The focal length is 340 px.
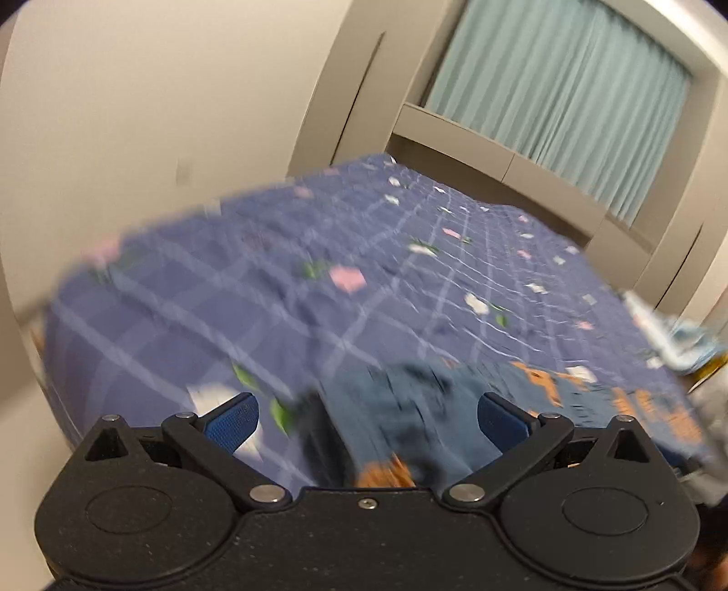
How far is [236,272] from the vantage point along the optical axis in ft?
1.051

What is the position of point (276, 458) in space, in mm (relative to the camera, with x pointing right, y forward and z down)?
(-53, 180, 84)

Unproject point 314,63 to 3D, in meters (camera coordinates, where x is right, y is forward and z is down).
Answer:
(-0.312, 1.544, -1.423)

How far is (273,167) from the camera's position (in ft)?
5.947

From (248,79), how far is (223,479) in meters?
1.635

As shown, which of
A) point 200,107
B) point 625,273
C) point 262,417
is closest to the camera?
point 262,417

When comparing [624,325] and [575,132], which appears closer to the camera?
[624,325]

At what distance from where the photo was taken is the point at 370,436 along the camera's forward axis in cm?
18.8

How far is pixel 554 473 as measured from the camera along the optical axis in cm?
6.0

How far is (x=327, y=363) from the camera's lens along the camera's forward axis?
0.267 m

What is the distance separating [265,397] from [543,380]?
296mm

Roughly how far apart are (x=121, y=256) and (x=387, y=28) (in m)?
2.007

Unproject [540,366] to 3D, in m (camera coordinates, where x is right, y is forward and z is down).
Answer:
(0.231, 0.413, 0.072)

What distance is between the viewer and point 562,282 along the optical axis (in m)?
0.776

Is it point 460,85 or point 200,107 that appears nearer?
point 200,107

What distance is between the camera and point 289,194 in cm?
56.0

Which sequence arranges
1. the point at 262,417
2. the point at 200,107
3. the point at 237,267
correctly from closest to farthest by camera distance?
1. the point at 262,417
2. the point at 237,267
3. the point at 200,107

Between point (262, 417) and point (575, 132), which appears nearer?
point (262, 417)

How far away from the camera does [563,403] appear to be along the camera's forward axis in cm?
31.8

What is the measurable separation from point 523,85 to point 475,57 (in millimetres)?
377

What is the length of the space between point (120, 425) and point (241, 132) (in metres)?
1.659

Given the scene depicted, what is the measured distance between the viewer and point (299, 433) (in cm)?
20.4

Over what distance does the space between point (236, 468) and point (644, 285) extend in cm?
249.4
